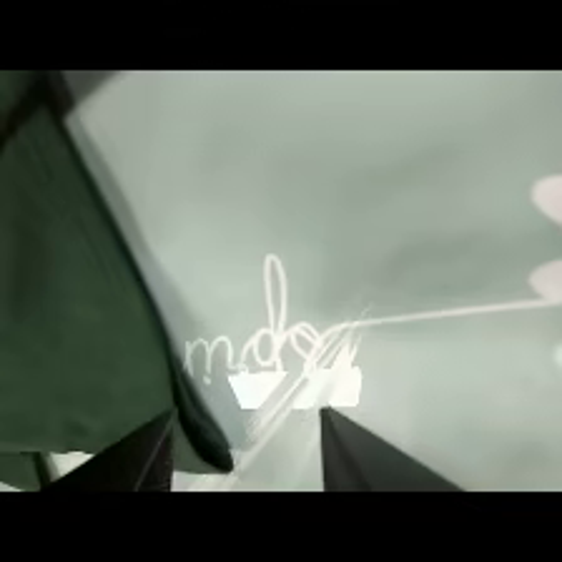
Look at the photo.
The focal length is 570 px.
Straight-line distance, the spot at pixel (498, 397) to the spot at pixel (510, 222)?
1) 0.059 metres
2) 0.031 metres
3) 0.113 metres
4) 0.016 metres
1) 0.059 metres
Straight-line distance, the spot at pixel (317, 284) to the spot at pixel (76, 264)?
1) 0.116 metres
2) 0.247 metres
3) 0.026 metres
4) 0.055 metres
1) 0.116 metres
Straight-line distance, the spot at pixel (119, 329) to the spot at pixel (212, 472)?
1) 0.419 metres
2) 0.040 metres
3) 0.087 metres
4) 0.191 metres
3) 0.087 metres
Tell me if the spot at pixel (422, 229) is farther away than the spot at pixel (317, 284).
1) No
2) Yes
1) No
